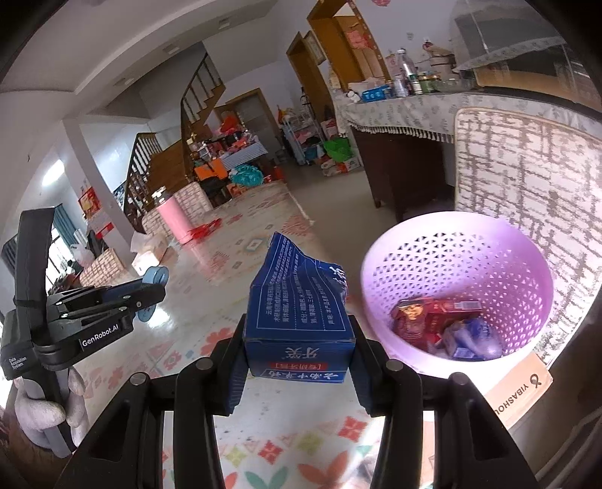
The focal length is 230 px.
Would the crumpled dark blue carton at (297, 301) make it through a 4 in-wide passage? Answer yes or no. Yes.
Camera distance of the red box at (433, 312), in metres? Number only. 0.284
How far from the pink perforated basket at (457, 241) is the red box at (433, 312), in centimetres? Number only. 10.7
